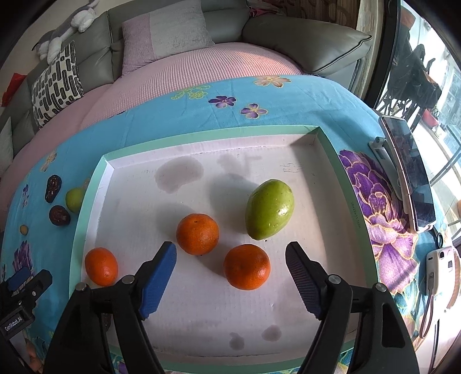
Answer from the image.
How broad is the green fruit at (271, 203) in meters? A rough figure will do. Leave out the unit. 0.05
